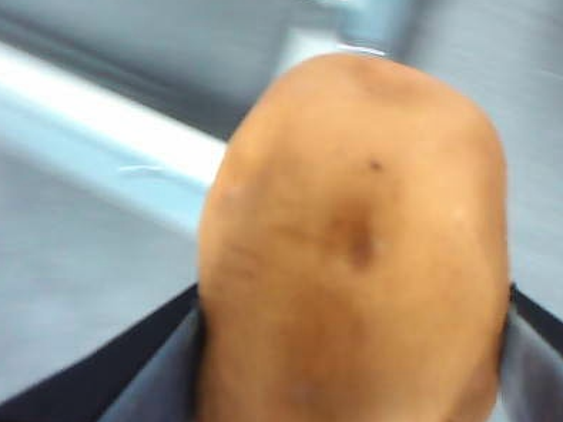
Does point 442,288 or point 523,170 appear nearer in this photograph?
point 442,288

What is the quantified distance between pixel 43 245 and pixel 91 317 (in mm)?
49

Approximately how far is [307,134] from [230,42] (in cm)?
23.8

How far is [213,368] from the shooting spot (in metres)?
0.114

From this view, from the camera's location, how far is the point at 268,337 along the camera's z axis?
0.344ft

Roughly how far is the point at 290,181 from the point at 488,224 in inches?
1.37

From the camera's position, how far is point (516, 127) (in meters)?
0.279

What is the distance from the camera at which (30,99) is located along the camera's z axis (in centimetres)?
32.3

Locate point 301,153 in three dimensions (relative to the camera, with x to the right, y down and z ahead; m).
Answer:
(0.003, -0.009, 0.104)

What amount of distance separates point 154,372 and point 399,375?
0.124 ft

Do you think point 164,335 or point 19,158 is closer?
point 164,335

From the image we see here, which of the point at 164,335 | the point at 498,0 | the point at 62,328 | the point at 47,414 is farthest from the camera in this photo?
the point at 62,328

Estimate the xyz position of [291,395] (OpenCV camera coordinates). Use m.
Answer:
(0.002, 0.029, 0.105)

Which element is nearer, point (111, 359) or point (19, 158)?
point (111, 359)

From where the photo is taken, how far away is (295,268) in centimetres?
10.2

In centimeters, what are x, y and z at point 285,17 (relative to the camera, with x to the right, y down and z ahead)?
(0.2, -9.6, 31.7)

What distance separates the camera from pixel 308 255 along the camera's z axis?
102 mm

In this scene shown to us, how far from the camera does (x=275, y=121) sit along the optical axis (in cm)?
10.8

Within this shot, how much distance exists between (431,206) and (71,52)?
0.308 meters

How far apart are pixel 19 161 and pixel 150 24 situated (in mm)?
111

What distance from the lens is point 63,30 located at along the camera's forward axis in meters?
0.365

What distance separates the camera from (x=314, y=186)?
102 millimetres

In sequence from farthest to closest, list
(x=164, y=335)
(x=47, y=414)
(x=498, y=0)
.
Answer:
(x=498, y=0) > (x=164, y=335) > (x=47, y=414)
